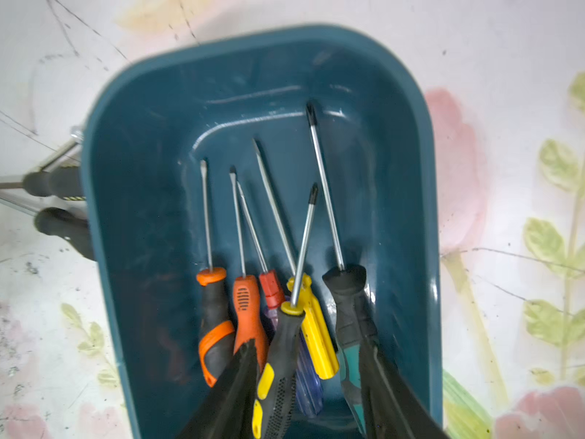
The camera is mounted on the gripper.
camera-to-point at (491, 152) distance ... 14.6 cm
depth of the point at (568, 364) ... 15.4 cm
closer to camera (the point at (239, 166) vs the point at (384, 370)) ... The point at (384, 370)
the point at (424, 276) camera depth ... 10.5 cm
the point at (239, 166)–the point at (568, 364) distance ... 25.5 cm
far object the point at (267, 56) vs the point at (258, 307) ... The point at (258, 307)
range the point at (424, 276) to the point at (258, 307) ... 11.7 cm
